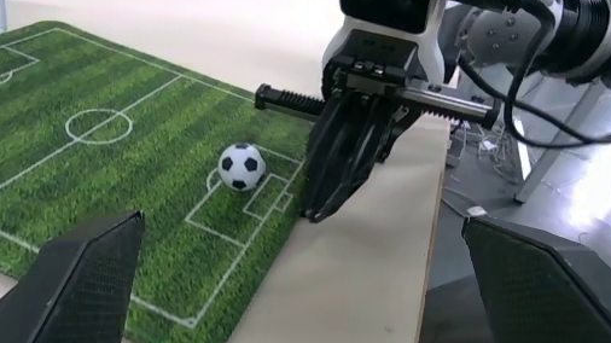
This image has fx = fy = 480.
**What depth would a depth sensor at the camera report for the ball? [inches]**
9.1 inches

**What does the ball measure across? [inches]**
0.9 inches

